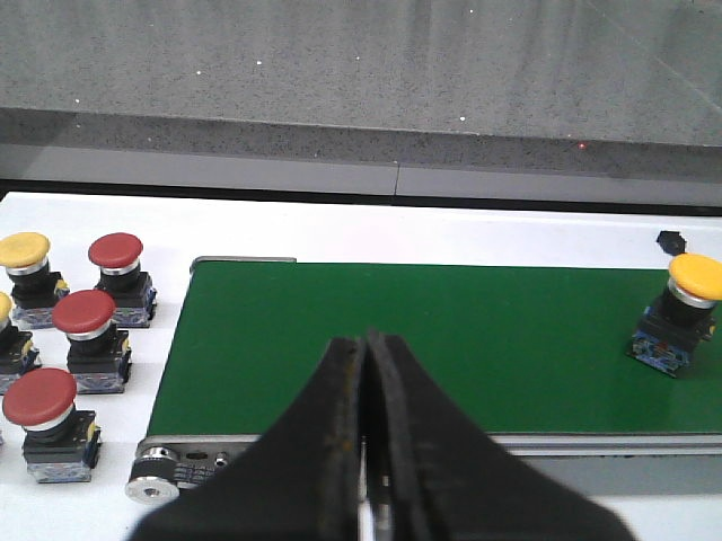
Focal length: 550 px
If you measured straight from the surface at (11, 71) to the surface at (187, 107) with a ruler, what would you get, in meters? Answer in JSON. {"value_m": 0.208}
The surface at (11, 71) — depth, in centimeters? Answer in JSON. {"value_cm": 59.7}
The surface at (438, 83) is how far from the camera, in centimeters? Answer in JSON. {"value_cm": 66.3}
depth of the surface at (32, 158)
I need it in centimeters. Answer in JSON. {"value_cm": 57.7}
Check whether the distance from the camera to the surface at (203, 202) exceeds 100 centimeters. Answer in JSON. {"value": false}
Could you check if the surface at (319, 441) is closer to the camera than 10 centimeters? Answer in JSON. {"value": true}
